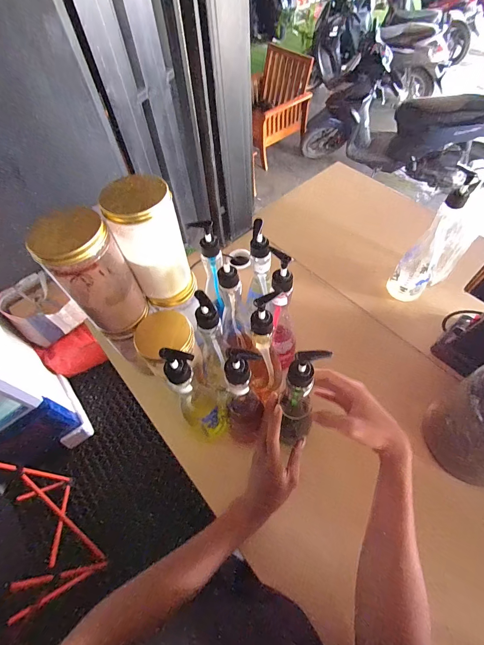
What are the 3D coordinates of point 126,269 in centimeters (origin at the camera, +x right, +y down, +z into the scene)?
(-16.3, -7.5, 44.3)

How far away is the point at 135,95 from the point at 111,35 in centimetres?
22.0

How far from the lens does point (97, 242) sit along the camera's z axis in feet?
1.237

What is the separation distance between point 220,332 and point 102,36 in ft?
4.416

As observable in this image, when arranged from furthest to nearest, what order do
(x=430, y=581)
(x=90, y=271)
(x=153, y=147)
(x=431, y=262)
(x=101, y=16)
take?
(x=153, y=147) > (x=101, y=16) > (x=431, y=262) > (x=430, y=581) > (x=90, y=271)

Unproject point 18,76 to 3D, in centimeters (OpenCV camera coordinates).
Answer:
(-73.4, -80.9, 102.7)

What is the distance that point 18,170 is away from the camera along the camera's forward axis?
1.280 m

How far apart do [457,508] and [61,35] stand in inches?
65.34

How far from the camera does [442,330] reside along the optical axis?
63.1 cm

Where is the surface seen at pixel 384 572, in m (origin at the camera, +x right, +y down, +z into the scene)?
(0.169, 0.297, 0.376)

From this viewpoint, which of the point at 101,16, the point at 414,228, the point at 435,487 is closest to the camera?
the point at 435,487

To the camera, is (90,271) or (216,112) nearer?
(90,271)

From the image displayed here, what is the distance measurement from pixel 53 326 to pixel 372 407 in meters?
1.523

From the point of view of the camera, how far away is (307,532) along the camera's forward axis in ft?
1.540

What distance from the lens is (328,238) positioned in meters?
0.813

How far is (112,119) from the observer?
4.324ft

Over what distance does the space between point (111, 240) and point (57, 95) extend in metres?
1.160

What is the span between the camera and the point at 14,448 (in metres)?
1.288

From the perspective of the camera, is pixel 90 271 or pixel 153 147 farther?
pixel 153 147

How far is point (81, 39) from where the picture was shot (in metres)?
1.068

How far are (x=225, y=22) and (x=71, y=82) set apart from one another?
97.1 centimetres

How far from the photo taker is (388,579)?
0.370m

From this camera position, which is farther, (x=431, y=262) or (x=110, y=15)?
(x=110, y=15)
